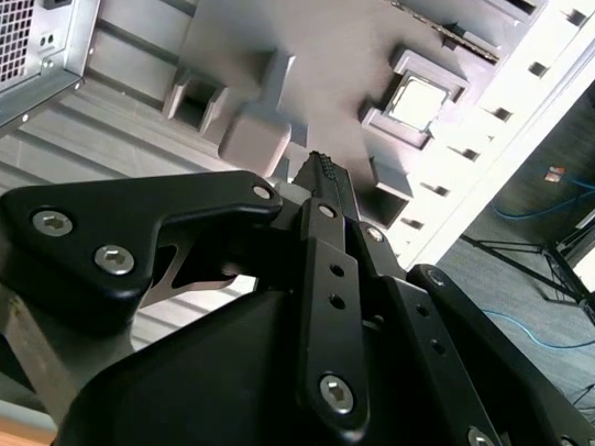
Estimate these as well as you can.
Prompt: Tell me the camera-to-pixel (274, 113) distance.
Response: 21.1 centimeters.

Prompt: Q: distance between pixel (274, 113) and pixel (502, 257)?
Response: 120.0 centimeters.

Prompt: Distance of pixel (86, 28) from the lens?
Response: 30.7 centimeters.

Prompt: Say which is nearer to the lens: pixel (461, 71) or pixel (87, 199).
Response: Pixel (87, 199).

